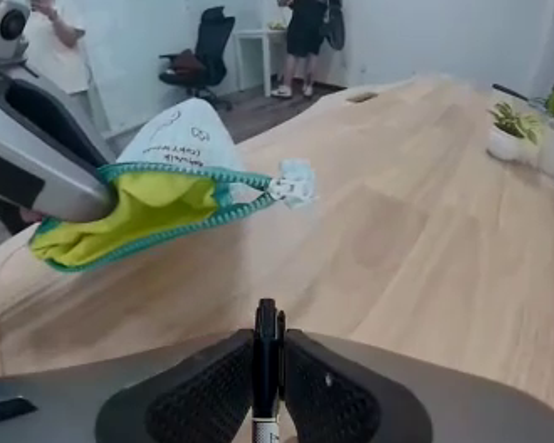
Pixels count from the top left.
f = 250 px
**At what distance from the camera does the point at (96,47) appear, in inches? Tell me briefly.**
Measured from the camera, the point at (96,47) is 66.8 inches away.

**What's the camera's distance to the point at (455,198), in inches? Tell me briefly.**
The estimated depth of the point at (455,198) from the camera is 9.5 inches.

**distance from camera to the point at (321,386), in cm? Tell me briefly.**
The camera is separated from the point at (321,386) by 8.4 centimeters.

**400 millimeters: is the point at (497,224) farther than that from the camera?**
No.

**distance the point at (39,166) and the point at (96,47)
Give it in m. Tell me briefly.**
The estimated distance from the point at (96,47) to the point at (39,166) is 2.706 meters.

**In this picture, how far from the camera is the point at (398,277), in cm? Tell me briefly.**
Looking through the camera, the point at (398,277) is about 17.5 centimeters away.

